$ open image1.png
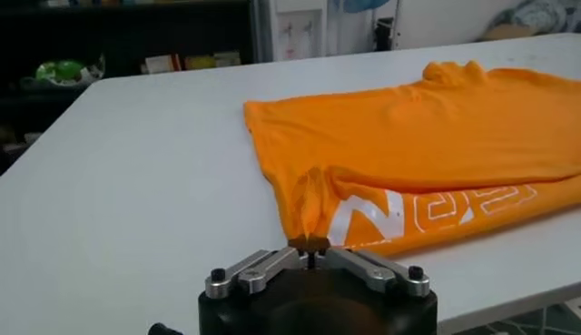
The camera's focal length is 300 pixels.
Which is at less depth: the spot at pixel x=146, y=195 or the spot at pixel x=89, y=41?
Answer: The spot at pixel x=146, y=195.
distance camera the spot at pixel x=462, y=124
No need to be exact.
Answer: Approximately 40 cm.
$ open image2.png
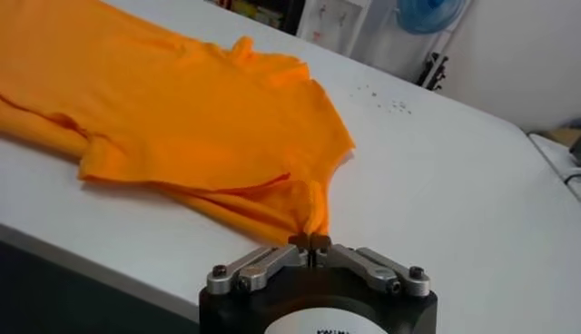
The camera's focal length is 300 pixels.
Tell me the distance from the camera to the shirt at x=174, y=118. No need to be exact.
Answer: Approximately 31 cm.
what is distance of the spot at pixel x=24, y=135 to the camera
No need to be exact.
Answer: Approximately 24 cm.
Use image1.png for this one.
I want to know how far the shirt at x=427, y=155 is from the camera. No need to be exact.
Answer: Approximately 34 cm.
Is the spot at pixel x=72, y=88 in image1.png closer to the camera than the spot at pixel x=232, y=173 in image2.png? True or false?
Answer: False.
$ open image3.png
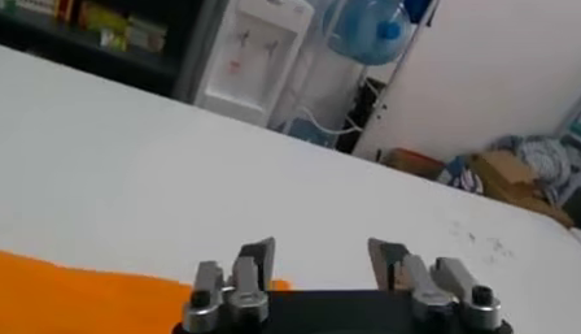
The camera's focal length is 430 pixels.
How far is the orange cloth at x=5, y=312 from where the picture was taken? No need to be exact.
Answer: Approximately 27 cm.
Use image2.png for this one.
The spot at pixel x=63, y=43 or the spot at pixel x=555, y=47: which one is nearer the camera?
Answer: The spot at pixel x=63, y=43.
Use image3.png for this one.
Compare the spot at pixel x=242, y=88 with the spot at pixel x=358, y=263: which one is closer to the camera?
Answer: The spot at pixel x=358, y=263.
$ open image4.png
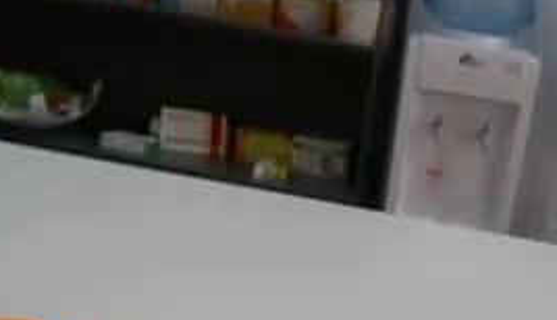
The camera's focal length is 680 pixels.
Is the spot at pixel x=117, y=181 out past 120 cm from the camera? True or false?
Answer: False.
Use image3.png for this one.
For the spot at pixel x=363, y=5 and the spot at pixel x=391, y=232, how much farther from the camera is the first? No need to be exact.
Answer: Approximately 100 cm.
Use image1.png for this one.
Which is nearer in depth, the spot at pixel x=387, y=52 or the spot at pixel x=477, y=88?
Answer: The spot at pixel x=477, y=88.
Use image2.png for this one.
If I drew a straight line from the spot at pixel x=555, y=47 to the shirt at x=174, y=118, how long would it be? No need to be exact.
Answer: Approximately 214 cm.
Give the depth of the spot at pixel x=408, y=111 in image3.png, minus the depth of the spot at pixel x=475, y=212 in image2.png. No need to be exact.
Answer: 187 cm.
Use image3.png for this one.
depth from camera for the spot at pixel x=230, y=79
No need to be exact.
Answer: Approximately 158 cm.
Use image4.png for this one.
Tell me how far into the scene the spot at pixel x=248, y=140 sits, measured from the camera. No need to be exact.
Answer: Approximately 196 cm.
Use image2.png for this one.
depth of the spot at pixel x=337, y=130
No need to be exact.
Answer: Approximately 37 cm.
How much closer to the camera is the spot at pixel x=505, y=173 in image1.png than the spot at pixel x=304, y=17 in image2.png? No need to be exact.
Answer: 116 cm.
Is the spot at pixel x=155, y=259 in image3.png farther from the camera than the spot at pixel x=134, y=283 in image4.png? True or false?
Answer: False.
